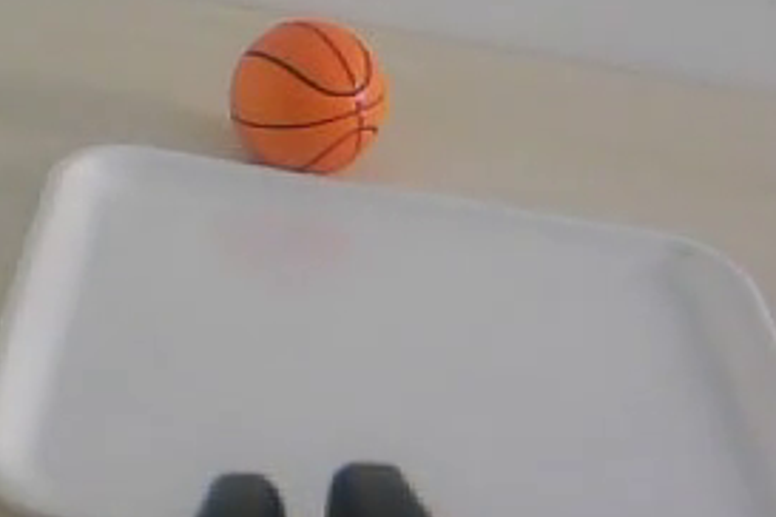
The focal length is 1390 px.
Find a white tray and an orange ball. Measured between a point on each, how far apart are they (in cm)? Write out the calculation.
White tray: pixel (584, 393), depth ≈ 45.9 cm
Orange ball: pixel (305, 103), depth ≈ 51.3 cm
Difference across the image ≈ 13.6 cm
Depth difference = 51.3 - 45.9 = 5.4 cm
Total distance = sqrt(difference across the image^2 + depth difference^2) = sqrt(13.6^2 + 5.4^2) = 14.6 cm
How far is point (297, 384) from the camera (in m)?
0.437
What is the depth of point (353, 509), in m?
0.108
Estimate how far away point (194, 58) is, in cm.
62.4
